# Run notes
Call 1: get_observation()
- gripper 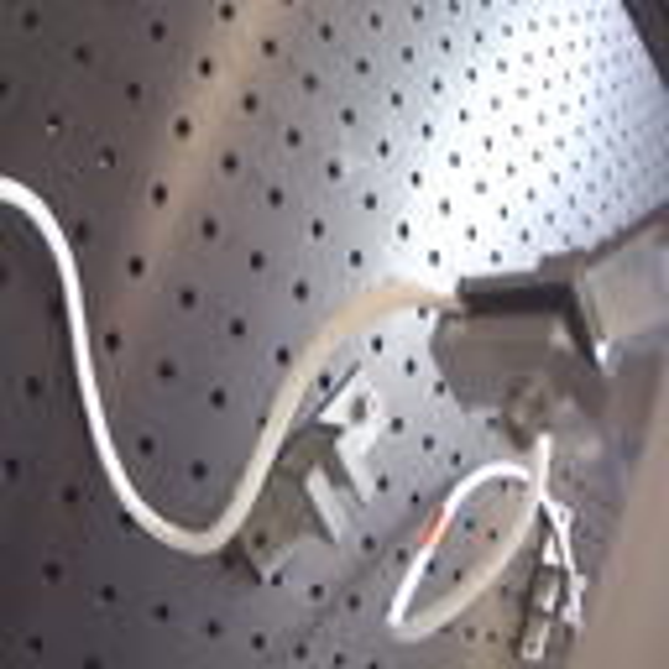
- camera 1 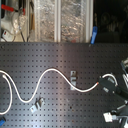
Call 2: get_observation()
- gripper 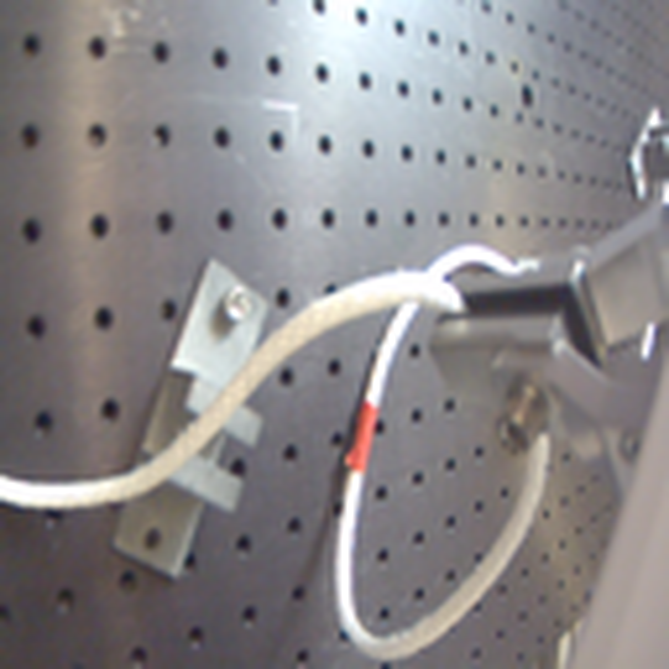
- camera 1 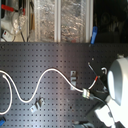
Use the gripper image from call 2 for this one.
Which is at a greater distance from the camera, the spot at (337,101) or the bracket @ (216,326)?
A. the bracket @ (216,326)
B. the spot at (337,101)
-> B.
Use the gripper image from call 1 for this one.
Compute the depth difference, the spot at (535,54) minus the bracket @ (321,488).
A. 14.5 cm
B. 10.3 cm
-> A.
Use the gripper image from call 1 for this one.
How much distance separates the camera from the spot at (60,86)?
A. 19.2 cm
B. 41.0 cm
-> A.
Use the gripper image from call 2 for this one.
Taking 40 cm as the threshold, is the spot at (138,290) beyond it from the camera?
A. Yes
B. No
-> B.
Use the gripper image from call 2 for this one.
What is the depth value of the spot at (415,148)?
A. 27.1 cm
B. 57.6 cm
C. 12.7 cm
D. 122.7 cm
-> A.
